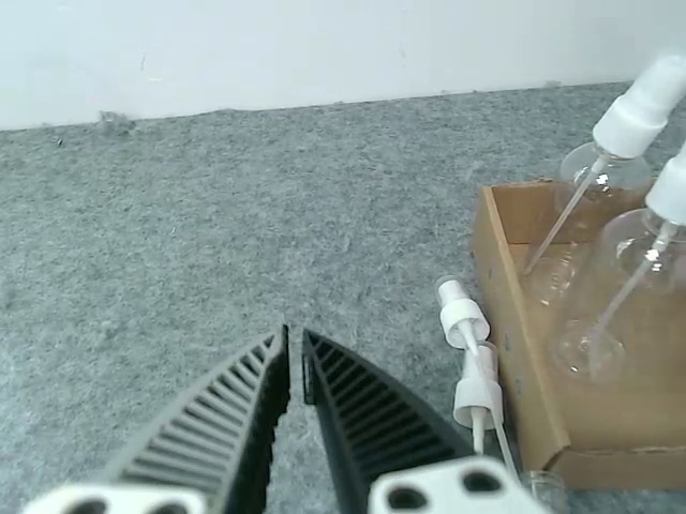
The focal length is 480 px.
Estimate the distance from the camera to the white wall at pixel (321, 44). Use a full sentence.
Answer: The camera's distance to the white wall at pixel (321, 44) comes out to 513 millimetres.
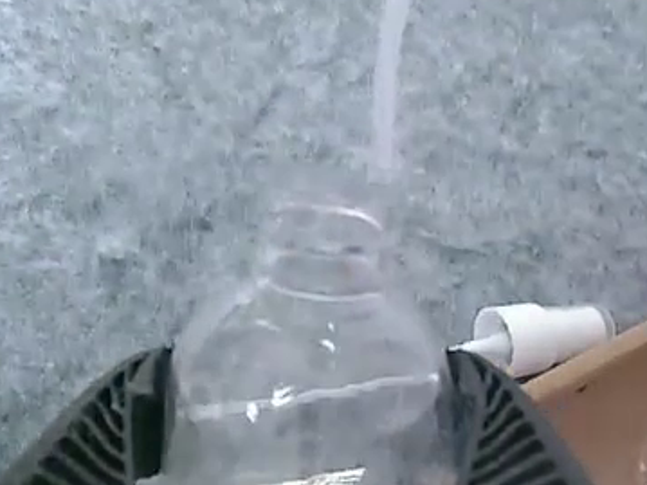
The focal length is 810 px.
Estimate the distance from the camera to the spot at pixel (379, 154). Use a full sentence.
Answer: The camera's distance to the spot at pixel (379, 154) comes out to 312 millimetres.
